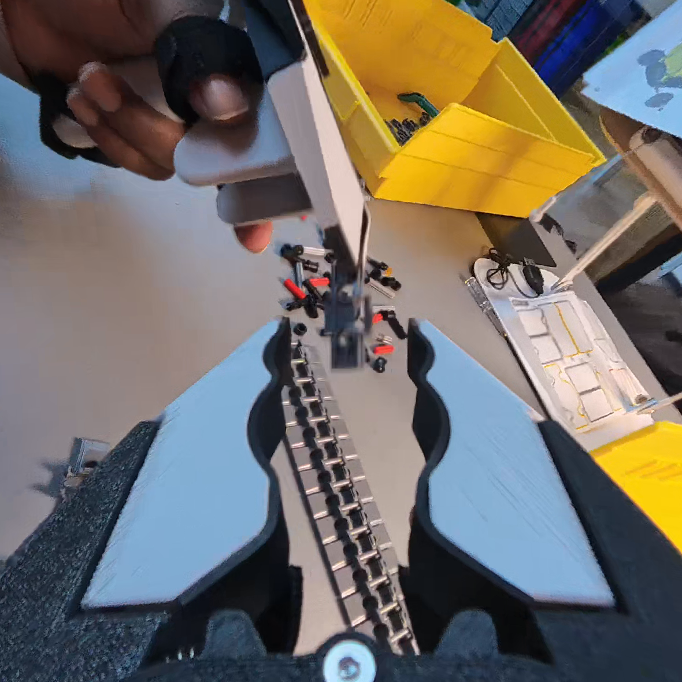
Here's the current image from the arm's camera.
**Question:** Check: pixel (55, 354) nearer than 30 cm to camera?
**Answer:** yes

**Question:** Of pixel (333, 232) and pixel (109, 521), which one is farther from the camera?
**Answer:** Pixel (333, 232) is the more distant one.

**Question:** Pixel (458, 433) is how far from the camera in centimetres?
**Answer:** Around 8.9 cm.

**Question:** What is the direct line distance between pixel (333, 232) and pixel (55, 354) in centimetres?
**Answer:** Close to 13.7 cm.

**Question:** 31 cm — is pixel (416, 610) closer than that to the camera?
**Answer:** yes

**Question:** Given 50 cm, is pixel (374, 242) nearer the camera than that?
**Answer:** yes

